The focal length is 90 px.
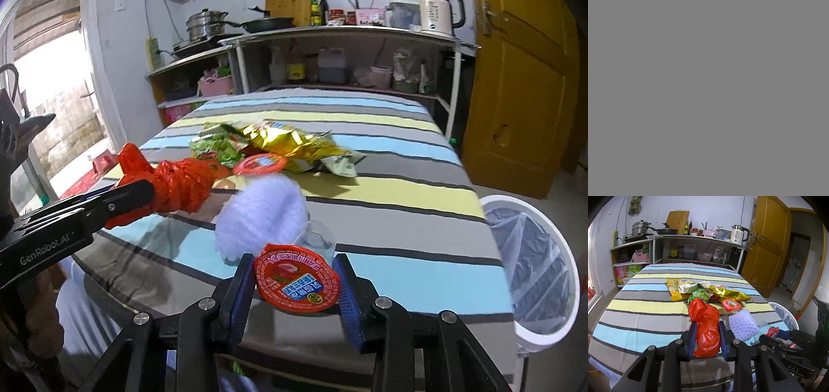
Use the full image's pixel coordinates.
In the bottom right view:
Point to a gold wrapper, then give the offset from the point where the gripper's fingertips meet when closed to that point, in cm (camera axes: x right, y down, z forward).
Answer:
(731, 294), offset (6.1, -4.8, 9.5)

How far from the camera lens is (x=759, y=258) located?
1041 mm

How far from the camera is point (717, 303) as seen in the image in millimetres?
257

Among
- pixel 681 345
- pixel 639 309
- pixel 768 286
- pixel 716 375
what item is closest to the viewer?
pixel 681 345

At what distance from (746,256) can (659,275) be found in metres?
1.133

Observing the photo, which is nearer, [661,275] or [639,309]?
[639,309]

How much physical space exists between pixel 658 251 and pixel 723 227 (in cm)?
99.3

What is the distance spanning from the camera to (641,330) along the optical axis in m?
0.145

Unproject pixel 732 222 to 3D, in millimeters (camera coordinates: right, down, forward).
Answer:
(393, -1186, 1010)

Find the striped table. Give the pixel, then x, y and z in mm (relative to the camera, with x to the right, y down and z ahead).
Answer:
(641, 304), at (-179, 14, 204)

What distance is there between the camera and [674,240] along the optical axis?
98.8 cm

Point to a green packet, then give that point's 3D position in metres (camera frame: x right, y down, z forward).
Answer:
[701,294], at (-0.013, -0.011, 0.200)

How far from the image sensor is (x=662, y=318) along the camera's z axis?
0.188 m

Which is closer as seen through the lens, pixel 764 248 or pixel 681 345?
pixel 681 345

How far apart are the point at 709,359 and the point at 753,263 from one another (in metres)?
1.284

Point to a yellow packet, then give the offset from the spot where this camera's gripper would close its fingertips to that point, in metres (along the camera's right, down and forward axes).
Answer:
(675, 288), offset (-0.097, -0.069, 0.138)

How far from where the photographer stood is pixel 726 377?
0.339 ft

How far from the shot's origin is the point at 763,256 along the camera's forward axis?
1.021 m

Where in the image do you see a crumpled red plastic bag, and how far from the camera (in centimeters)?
(705,317), 11.4 centimeters

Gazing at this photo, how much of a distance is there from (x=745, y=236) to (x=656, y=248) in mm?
1071

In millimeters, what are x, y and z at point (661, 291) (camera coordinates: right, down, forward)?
(-147, -24, 267)

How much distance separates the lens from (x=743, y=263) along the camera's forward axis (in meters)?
1.126
